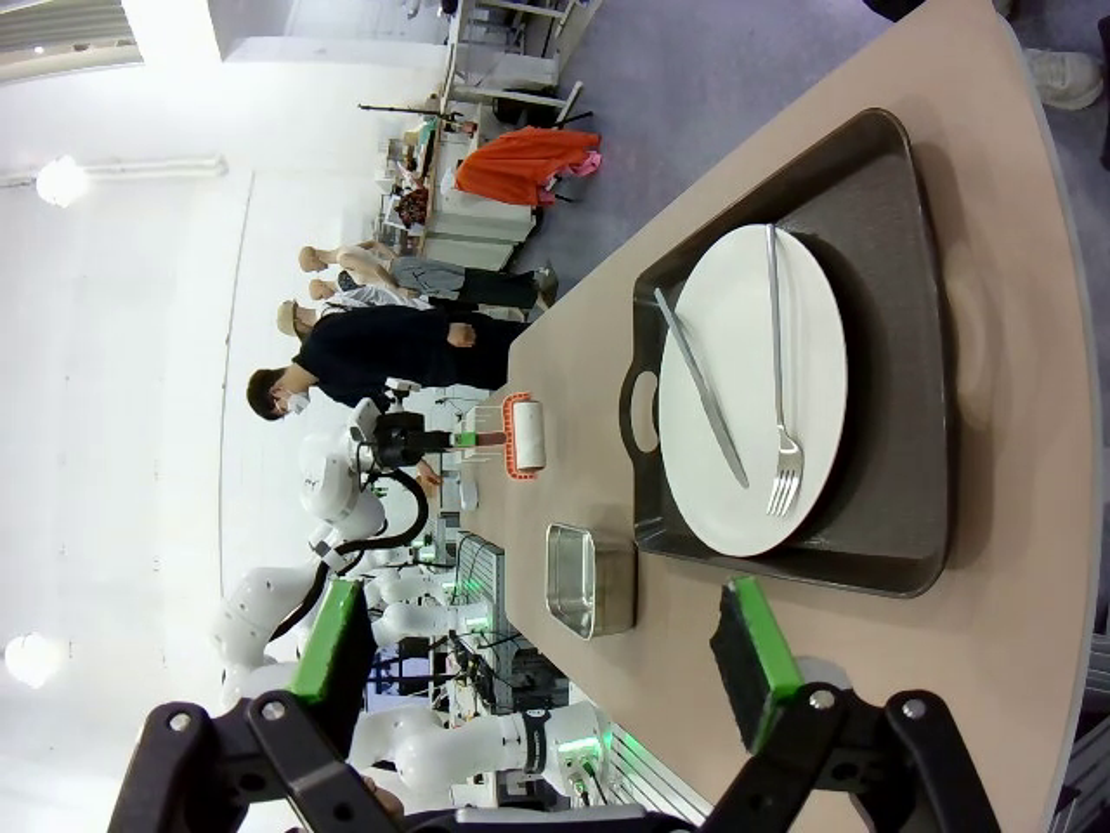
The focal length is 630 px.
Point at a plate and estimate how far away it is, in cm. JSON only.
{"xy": [722, 308], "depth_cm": 52.1}
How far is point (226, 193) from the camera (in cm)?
409.2
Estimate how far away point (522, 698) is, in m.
2.26
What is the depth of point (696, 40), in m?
2.24
